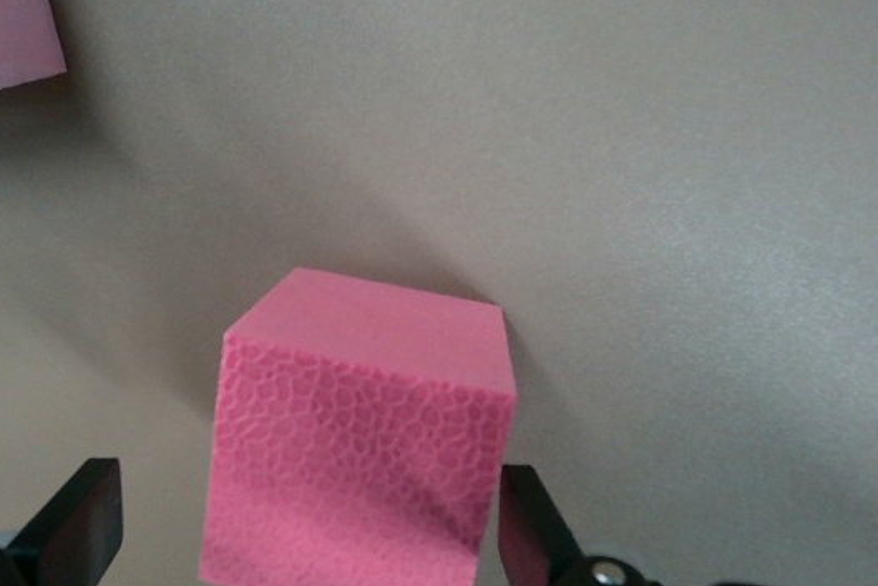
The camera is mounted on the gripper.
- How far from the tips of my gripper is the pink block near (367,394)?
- 2.1 inches
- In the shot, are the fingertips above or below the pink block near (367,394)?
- below
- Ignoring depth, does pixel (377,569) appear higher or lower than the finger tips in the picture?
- lower
